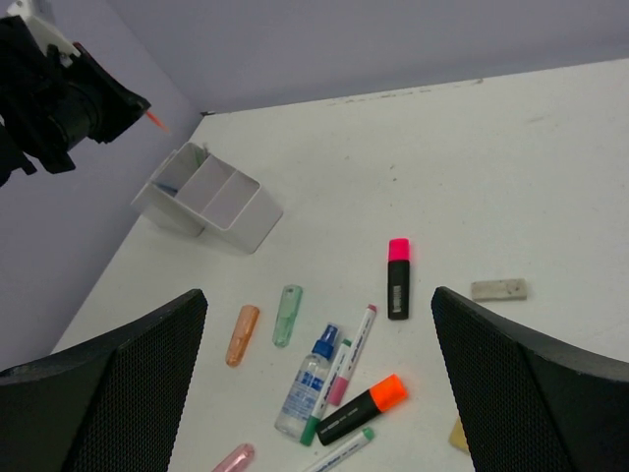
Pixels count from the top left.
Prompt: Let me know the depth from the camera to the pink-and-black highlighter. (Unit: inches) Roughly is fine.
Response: That's 18in.

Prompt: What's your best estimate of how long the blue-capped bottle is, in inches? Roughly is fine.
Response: Around 5in long.

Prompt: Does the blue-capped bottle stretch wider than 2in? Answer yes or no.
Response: no

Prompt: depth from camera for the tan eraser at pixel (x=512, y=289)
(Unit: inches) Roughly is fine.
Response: 16in from the camera.

